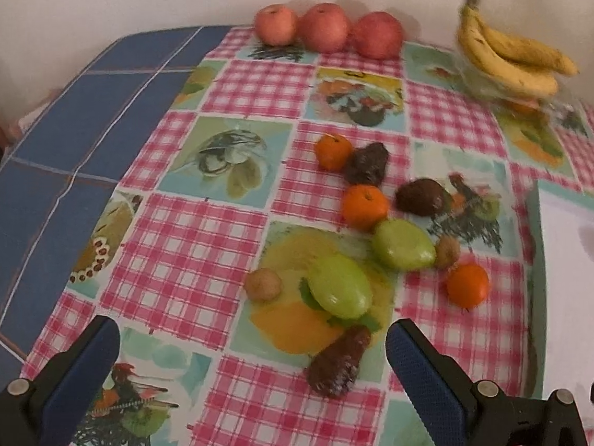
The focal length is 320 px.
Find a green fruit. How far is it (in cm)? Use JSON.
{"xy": [338, 284], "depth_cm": 20.9}
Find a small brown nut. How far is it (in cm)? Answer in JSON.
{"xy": [446, 247], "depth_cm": 21.9}
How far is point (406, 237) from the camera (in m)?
0.22
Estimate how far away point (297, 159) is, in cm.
31.3
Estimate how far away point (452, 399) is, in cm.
6.0
